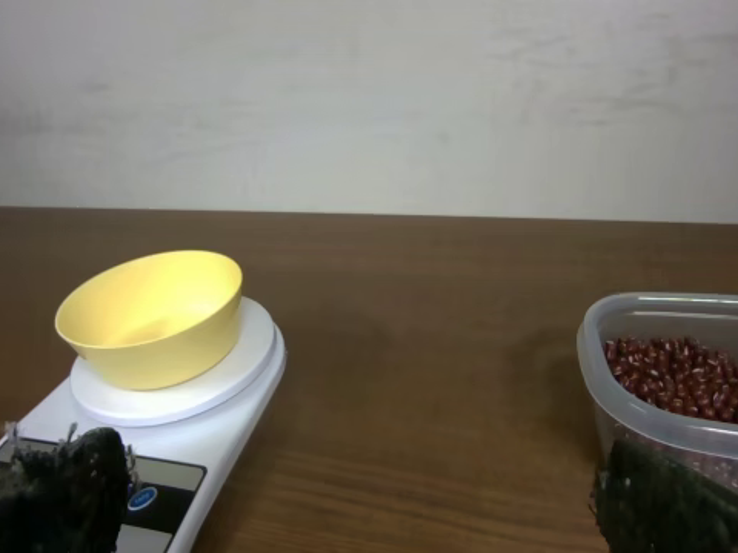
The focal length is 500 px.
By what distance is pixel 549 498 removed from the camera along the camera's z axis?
27.6 cm

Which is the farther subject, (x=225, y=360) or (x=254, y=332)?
(x=254, y=332)

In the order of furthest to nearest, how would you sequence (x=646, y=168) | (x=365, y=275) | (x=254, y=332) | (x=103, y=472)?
(x=646, y=168)
(x=365, y=275)
(x=254, y=332)
(x=103, y=472)

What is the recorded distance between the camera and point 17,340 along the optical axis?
45.3cm

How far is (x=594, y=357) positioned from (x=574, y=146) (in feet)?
1.16

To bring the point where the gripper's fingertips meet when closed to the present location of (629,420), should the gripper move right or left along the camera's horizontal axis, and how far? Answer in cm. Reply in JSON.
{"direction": "right", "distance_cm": 12.3}

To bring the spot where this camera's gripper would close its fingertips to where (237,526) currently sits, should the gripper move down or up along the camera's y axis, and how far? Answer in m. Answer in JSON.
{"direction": "down", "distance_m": 0.103}

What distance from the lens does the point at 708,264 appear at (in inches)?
18.88

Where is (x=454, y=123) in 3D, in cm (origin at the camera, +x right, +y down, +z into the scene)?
(9.7, -17.4, 56.7)

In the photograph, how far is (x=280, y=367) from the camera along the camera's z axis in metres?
0.36

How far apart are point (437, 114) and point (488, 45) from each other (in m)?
0.09

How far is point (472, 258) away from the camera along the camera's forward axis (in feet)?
1.72

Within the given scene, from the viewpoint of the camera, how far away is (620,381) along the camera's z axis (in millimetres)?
280

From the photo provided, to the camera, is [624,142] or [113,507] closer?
[113,507]

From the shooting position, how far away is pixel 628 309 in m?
0.30

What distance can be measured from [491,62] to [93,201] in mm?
592

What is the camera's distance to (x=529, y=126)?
1.805 feet

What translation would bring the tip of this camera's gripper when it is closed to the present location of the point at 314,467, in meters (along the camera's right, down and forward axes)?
(-0.033, 0.083, 0.211)

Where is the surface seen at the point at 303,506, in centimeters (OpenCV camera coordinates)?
(-3.7, 13.1, 28.3)

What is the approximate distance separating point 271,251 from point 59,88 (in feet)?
1.26

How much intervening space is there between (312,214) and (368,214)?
0.07m

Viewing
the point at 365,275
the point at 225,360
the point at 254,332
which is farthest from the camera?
the point at 365,275

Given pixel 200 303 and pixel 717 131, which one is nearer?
pixel 200 303

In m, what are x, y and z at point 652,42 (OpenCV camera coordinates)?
(0.278, -0.230, 0.485)

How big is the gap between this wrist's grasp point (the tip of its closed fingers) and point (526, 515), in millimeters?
214

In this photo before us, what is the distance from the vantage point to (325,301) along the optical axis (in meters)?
0.47

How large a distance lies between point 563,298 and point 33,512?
0.44 m
